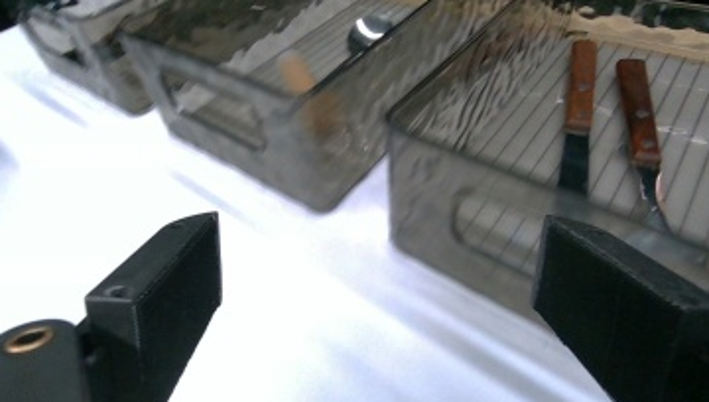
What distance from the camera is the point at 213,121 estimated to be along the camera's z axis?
0.239 metres

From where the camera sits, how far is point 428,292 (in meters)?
0.196

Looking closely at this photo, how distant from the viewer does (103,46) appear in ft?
0.909

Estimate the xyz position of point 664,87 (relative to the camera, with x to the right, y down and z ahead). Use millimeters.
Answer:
(197, -72, 281)

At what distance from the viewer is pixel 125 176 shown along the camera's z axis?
0.888 ft

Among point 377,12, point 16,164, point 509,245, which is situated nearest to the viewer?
point 509,245

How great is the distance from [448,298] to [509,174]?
0.075 metres

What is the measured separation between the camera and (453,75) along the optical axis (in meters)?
0.198

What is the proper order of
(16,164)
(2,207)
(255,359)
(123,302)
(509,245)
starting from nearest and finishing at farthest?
(123,302)
(509,245)
(255,359)
(2,207)
(16,164)

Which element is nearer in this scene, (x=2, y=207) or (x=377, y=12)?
(x=2, y=207)

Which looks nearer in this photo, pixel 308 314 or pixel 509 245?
pixel 509 245

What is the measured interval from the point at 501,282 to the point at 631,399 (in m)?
0.106

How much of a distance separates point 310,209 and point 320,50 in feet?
0.582

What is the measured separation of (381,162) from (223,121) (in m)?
0.093

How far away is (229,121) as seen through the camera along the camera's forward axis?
0.745 ft

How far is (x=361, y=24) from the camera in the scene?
333 mm

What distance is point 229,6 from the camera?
0.323 metres

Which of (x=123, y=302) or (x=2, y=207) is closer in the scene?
(x=123, y=302)

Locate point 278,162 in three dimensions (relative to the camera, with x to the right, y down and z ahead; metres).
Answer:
(-0.040, -0.020, 0.222)

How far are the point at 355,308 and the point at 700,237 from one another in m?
0.165

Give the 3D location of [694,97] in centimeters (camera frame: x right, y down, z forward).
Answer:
(20.9, -6.4, 27.3)

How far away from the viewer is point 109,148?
29.2 centimetres

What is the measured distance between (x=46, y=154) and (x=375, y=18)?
0.262 metres
